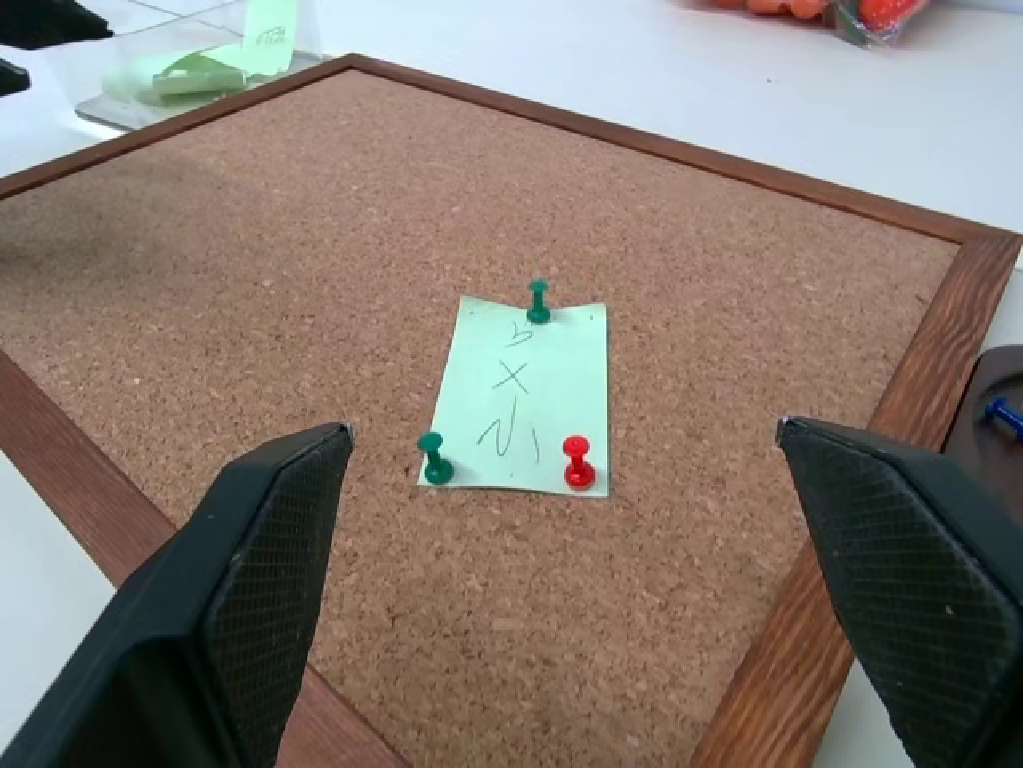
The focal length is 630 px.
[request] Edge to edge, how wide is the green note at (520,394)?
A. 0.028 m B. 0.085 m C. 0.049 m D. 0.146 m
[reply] C.
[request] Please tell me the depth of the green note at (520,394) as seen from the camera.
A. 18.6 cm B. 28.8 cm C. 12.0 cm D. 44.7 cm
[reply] A.
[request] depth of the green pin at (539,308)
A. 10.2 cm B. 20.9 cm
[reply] B.
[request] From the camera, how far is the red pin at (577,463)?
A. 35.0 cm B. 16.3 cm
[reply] B.
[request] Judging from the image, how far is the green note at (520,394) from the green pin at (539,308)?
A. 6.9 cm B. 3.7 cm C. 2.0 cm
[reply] B.
